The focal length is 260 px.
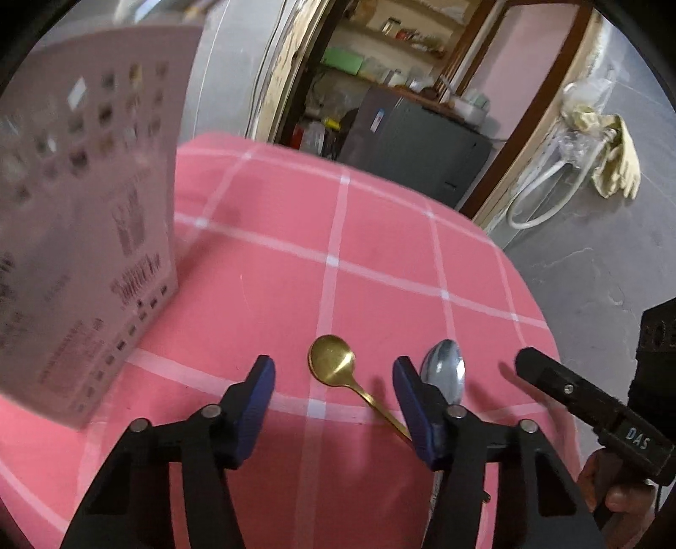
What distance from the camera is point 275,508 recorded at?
82 millimetres

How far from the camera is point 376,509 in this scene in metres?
0.092

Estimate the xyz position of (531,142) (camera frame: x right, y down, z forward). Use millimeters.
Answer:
(581, -449, 498)

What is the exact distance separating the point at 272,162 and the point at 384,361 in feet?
0.677

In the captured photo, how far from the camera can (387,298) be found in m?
0.183

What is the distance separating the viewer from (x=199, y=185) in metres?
0.185

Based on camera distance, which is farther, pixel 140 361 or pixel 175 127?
pixel 140 361

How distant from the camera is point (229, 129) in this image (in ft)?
1.660

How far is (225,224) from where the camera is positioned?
0.172m

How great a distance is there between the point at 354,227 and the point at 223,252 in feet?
0.357

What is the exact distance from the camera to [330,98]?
4.647 feet

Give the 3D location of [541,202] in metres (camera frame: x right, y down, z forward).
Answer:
(0.640, -0.286, 0.577)

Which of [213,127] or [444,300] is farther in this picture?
[213,127]

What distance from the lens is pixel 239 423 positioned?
7.1cm

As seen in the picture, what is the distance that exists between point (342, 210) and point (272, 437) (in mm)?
183

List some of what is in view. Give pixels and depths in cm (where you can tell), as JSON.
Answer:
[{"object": "pale perforated utensil holder", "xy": [85, 236]}, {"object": "pink checked cloth", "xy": [380, 236], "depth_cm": 21.7}]

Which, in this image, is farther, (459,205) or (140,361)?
(459,205)

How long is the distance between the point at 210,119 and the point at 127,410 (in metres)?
0.654
